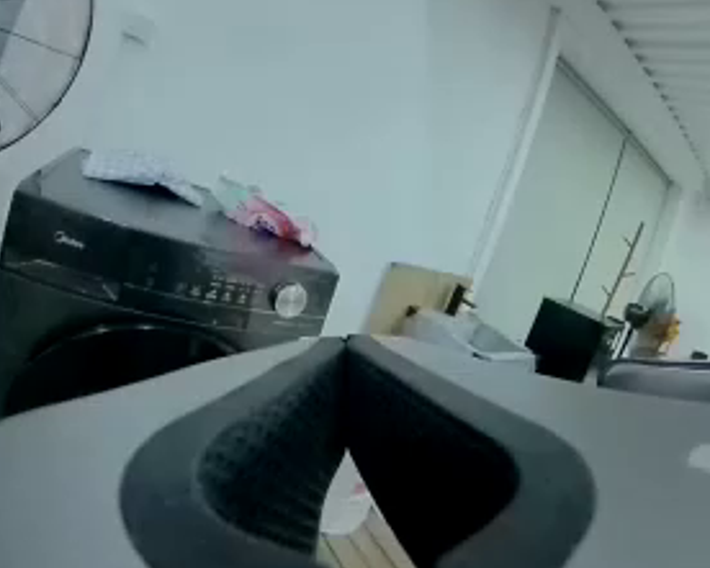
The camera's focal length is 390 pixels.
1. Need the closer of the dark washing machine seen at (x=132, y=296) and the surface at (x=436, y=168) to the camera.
the dark washing machine seen at (x=132, y=296)
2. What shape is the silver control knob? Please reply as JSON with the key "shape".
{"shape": "round"}
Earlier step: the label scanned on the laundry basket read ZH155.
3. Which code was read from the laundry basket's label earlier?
It was ZH155.
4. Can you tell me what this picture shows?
A tilted view past a gripper's dark-edged jaws shows a white-walled room with a dark front-loading appliance that has cloths on top, and various household items in the background.
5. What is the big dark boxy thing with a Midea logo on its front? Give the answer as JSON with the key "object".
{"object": "washing machine"}
